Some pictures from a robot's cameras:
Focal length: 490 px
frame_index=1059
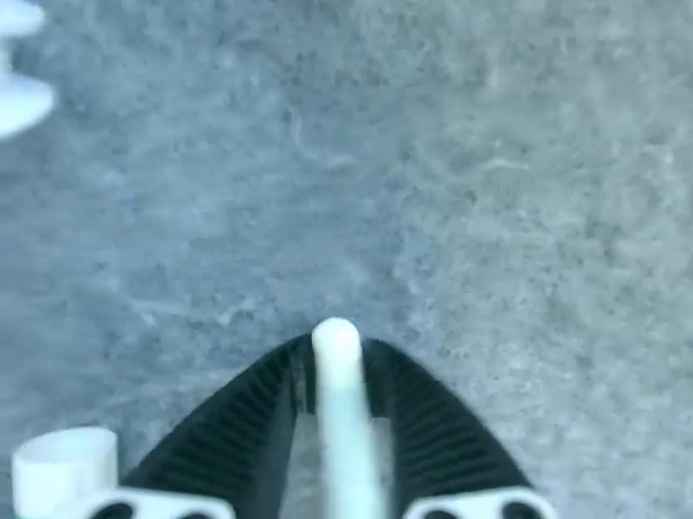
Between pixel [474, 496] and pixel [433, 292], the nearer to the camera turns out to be pixel [474, 496].
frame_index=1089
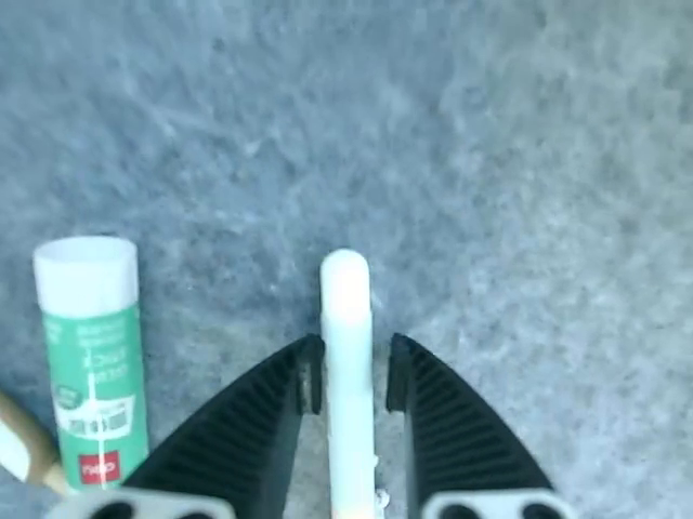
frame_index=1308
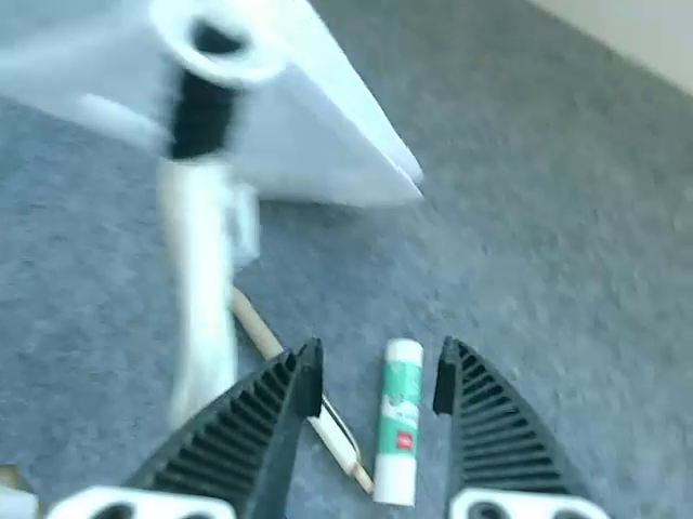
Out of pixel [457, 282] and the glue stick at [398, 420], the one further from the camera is pixel [457, 282].
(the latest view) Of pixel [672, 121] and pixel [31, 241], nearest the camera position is pixel [31, 241].
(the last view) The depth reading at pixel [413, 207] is 0.328 m.
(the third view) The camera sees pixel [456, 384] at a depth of 0.108 m.
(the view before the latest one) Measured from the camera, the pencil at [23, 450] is 0.126 m away.
